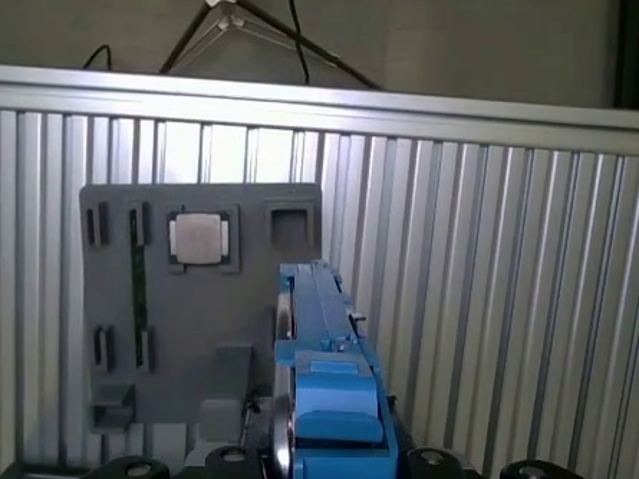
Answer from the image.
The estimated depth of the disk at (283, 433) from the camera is 12.7 centimeters.
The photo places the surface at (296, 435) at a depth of 12.1 centimeters.
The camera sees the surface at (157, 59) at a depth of 126.5 centimeters.
